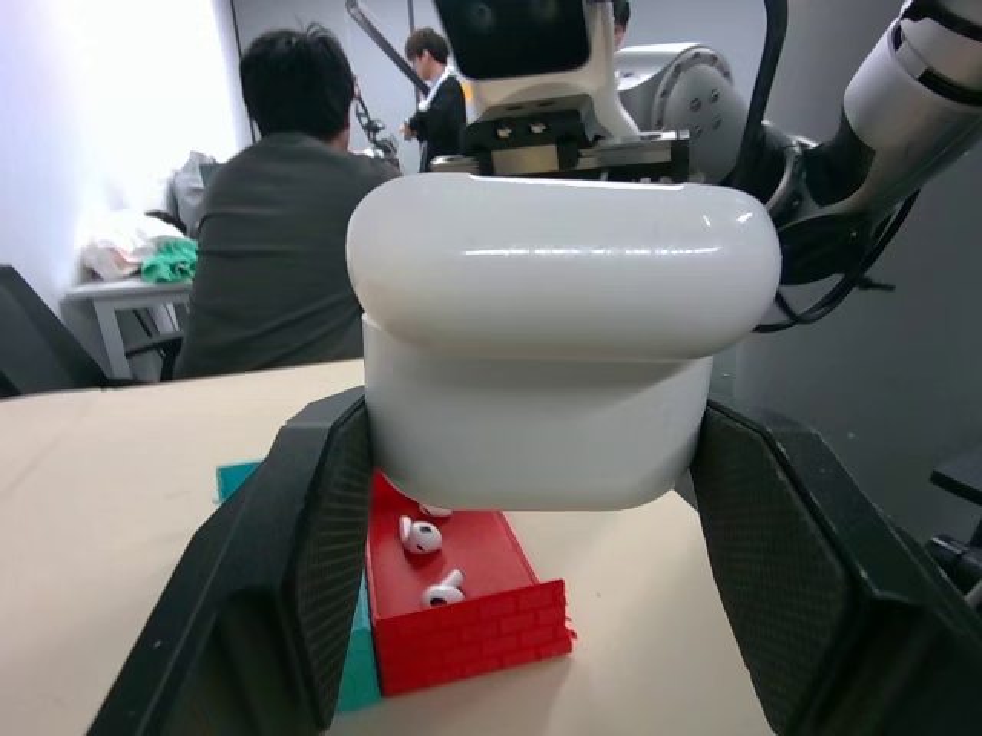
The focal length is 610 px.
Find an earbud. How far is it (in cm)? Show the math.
Position in the image: (421, 537)
Endpoints: (401, 535), (441, 535)
Size in pixels = 441 - 401 = 40 px
Real size ≈ 2.2 cm
Depth = focal length * real size / size in pixels = 610 * 2.2 / 40 = 33.5 cm
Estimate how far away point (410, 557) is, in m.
0.323
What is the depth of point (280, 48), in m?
0.914
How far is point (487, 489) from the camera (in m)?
0.092
